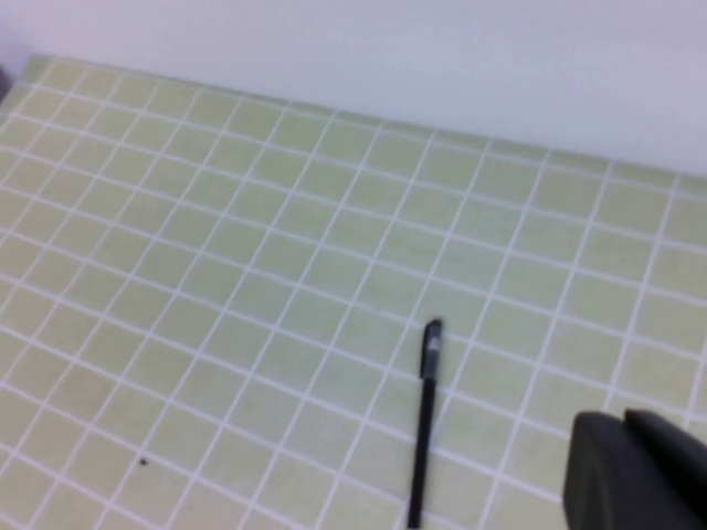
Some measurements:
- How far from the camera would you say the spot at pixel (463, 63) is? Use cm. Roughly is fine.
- 52cm
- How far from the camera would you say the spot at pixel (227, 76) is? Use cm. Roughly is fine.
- 62cm
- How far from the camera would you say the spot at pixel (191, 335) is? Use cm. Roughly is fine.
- 52cm
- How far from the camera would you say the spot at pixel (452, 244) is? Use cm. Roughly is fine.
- 52cm
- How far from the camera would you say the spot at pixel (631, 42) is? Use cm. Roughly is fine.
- 45cm
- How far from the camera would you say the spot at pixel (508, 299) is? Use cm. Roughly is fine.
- 50cm
